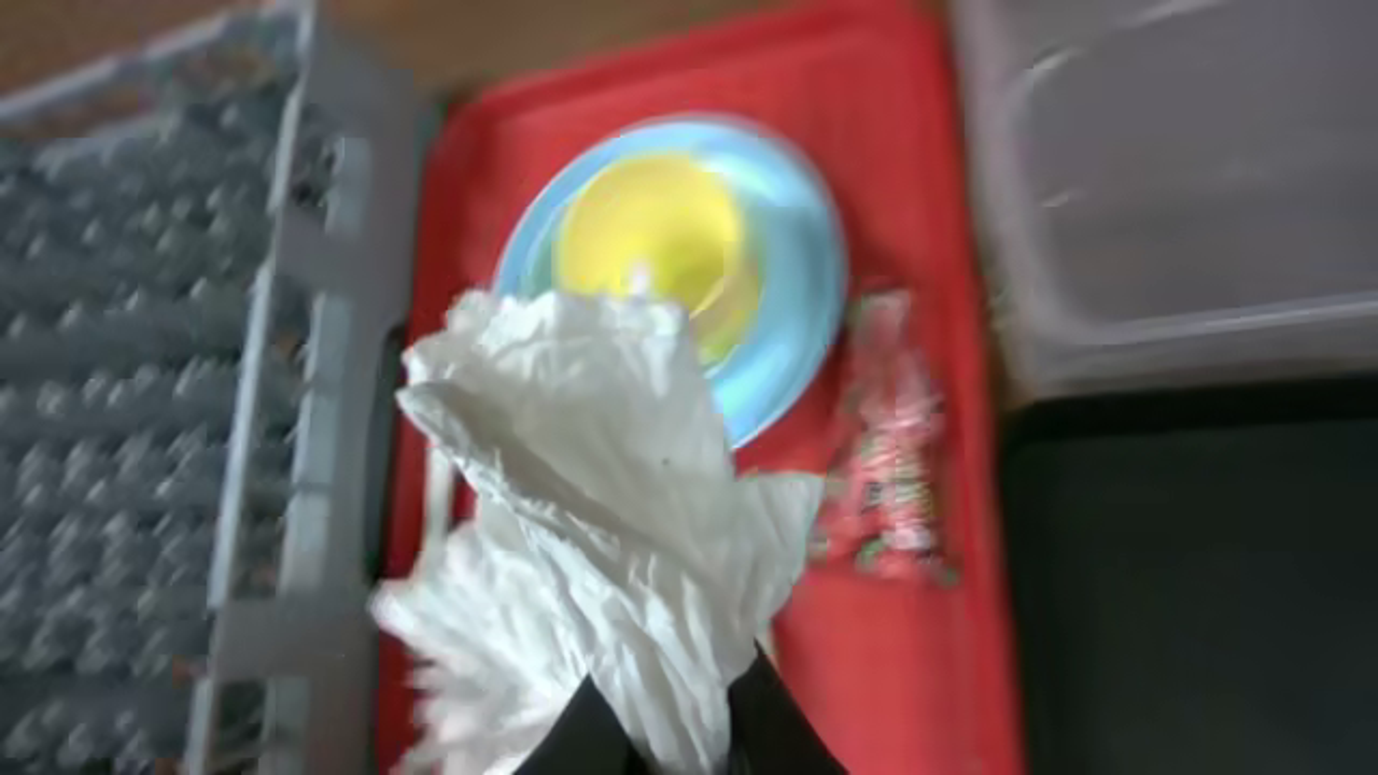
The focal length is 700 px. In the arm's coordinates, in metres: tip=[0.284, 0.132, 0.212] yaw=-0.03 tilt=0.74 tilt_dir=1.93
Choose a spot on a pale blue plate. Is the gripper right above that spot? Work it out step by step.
Pale blue plate: pixel (797, 259)
Spot straight below the gripper: (853, 588)
Offset right in the picture ≈ -0.017 m
Offset up in the picture ≈ 0.148 m
Picture right, in the arm's axes = (cos(yaw), sin(yaw)) = (cos(-0.03), sin(-0.03)) = (1.000, -0.030)
Picture up, in the arm's axes = (-sin(yaw), cos(yaw)) = (0.030, 1.000)
Move = offset right * picture right + offset up * picture up = -0.017 * (1.000, -0.030) + 0.148 * (0.030, 1.000) = (-0.013, 0.149) m
New position = tip + move = (0.284, 0.132) + (-0.013, 0.149) = (0.271, 0.281) m
Distance to move = sqrt((-0.013)^2 + 0.149^2) = 0.150 m
Lined up (within 0.02 m)? 0.150 >= 0.02, so no
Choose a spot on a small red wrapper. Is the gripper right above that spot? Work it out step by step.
Small red wrapper: pixel (894, 455)
Spot straight below the gripper: (853, 588)
Offset right in the picture ≈ 0.020 m
Offset up in the picture ≈ 0.055 m
Picture right, in the arm's axes = (cos(yaw), sin(yaw)) = (cos(-0.03), sin(-0.03)) = (1.000, -0.030)
Picture up, in the arm's axes = (-sin(yaw), cos(yaw)) = (0.030, 1.000)
Move = offset right * picture right + offset up * picture up = 0.020 * (1.000, -0.030) + 0.055 * (0.030, 1.000) = (0.022, 0.054) m
New position = tip + move = (0.284, 0.132) + (0.022, 0.054) = (0.306, 0.186) m
Distance to move = sqrt(0.022^2 + 0.054^2) = 0.058 m
Lined up (within 0.02 m)? 0.058 >= 0.02, so no
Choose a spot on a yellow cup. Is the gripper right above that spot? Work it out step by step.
Yellow cup: pixel (657, 240)
Spot straight below the gripper: (853, 588)
Offset right in the picture ≈ -0.061 m
Offset up in the picture ≈ 0.133 m
Picture right, in the arm's axes = (cos(yaw), sin(yaw)) = (cos(-0.03), sin(-0.03)) = (1.000, -0.030)
Picture up, in the arm's axes = (-sin(yaw), cos(yaw)) = (0.030, 1.000)
Move = offset right * picture right + offset up * picture up = -0.061 * (1.000, -0.030) + 0.133 * (0.030, 1.000) = (-0.057, 0.135) m
New position = tip + move = (0.284, 0.132) + (-0.057, 0.135) = (0.227, 0.267) m
Distance to move = sqrt((-0.057)^2 + 0.135^2) = 0.147 m
Lined up (within 0.02 m)? 0.147 >= 0.02, so no
